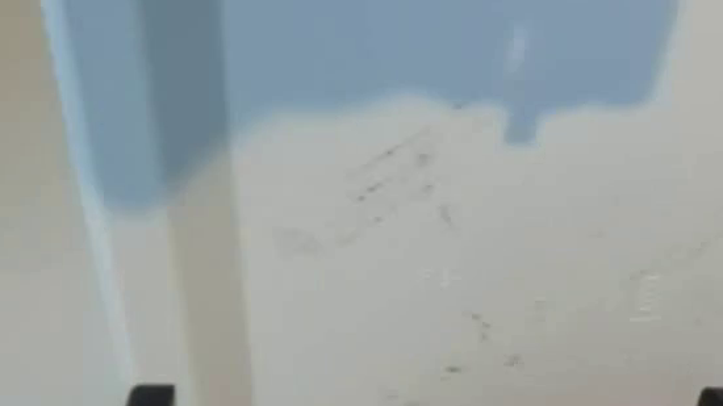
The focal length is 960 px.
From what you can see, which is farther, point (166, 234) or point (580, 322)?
point (580, 322)

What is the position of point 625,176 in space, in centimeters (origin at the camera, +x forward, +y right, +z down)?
(29.1, 7.5, -0.7)

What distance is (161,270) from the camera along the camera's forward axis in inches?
11.18

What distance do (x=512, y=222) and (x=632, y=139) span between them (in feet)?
0.133

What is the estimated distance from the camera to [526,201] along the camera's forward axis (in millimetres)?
291

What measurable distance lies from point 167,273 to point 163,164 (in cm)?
3.8

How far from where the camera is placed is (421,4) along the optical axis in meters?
0.251

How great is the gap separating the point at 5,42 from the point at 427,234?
0.712 ft

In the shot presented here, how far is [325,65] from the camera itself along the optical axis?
10.16 inches

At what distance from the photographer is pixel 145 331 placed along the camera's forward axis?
29.7 centimetres

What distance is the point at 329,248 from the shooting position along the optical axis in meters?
0.294

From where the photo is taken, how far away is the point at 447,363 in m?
0.327

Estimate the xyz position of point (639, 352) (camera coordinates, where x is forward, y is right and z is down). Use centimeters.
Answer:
(33.4, 9.3, 5.1)

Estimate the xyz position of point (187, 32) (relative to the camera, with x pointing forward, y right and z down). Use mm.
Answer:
(244, -44, -43)

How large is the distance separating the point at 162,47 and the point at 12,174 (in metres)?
0.229

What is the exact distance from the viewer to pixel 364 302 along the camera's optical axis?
0.307 meters

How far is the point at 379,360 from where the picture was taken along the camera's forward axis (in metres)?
0.323

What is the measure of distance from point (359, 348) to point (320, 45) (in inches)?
4.36

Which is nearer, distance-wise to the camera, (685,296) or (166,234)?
(166,234)

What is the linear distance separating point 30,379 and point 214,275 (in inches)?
11.00
